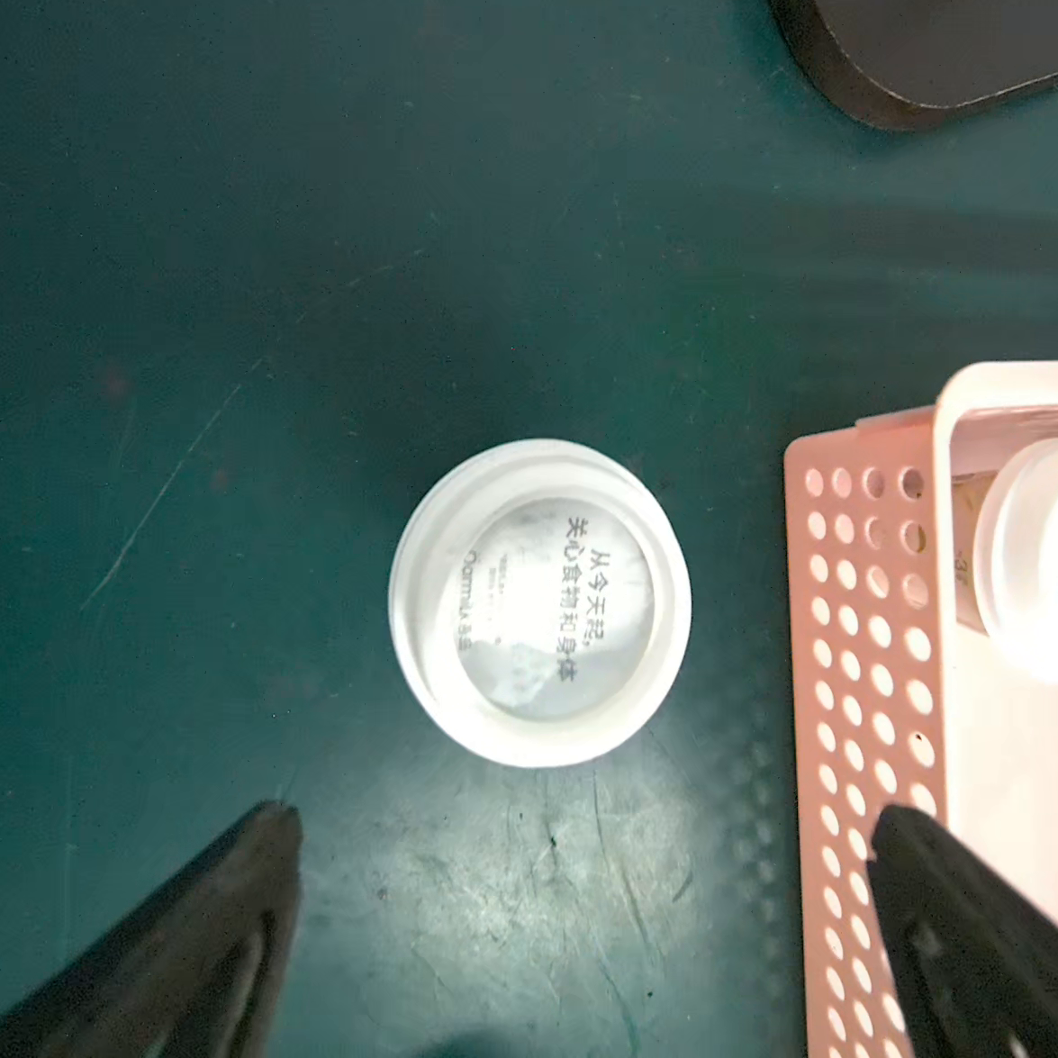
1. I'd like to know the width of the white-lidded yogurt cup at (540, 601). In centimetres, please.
6.9 centimetres
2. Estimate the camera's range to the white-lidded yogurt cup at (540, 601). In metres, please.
0.146 metres
